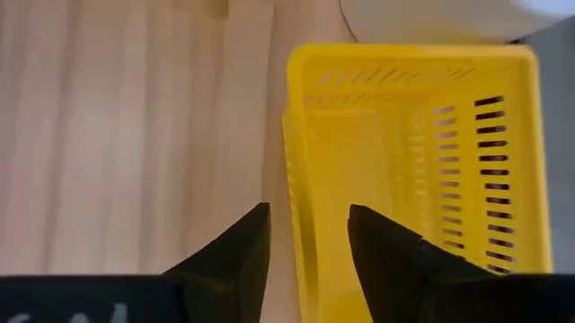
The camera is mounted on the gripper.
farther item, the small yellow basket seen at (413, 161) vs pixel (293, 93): small yellow basket seen at (413, 161)
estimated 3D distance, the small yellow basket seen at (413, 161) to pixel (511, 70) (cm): 6.3
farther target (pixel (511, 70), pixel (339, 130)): pixel (339, 130)
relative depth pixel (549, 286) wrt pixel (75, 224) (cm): -10.0
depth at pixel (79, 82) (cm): 13.6
